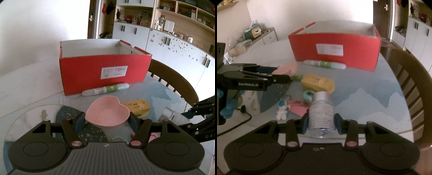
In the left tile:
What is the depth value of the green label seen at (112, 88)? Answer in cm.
27.3 cm

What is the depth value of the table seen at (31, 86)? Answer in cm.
26.3 cm

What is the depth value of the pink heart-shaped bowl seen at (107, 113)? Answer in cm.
14.9 cm

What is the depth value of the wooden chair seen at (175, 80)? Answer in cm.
40.4 cm

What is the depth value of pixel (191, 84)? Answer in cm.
126.2 cm

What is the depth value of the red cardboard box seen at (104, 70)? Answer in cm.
24.6 cm

